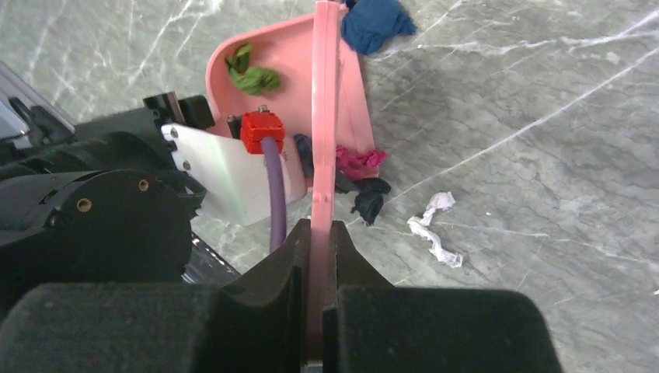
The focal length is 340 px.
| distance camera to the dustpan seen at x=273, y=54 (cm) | 29.7 |
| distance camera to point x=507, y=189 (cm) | 27.1 |
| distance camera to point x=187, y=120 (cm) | 20.8 |
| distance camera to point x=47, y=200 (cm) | 10.6 |
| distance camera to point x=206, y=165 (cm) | 18.8 |
